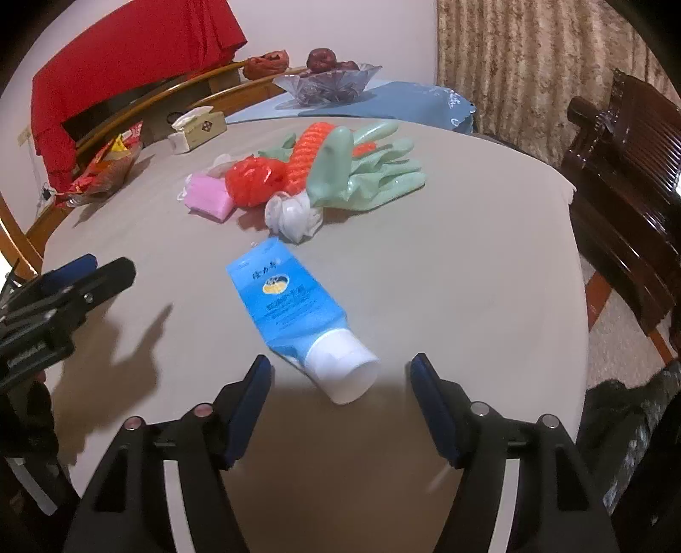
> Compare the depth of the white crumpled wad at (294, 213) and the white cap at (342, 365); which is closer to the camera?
Closer: the white cap
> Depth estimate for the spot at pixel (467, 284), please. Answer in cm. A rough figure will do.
15 cm, roughly.
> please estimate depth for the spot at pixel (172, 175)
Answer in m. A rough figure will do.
It's roughly 0.36 m from the lens.
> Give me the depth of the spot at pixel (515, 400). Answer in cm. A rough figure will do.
10 cm, roughly.
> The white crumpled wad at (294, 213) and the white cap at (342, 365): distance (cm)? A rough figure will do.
That's roughly 11 cm.
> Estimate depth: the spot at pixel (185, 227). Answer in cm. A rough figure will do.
It's roughly 23 cm from the lens.
